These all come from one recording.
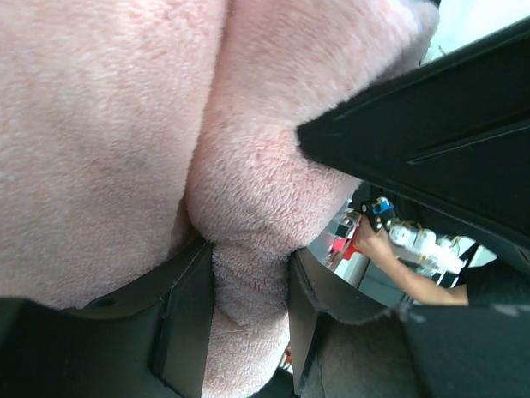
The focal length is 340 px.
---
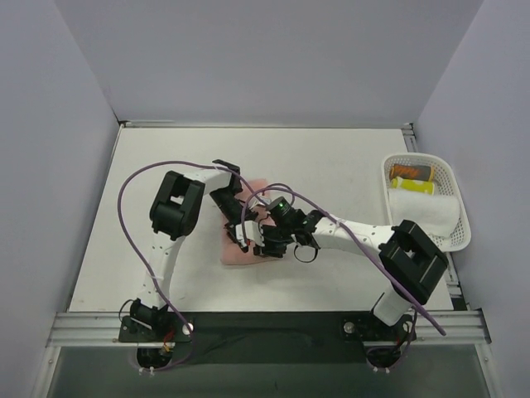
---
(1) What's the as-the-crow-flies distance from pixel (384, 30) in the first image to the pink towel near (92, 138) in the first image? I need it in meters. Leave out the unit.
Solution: 0.086
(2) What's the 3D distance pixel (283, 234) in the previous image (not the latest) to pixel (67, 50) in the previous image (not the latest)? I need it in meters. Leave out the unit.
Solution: 0.083
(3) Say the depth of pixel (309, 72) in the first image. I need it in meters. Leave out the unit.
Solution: 0.101
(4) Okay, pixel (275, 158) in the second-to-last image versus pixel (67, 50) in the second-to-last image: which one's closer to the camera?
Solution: pixel (67, 50) in the second-to-last image
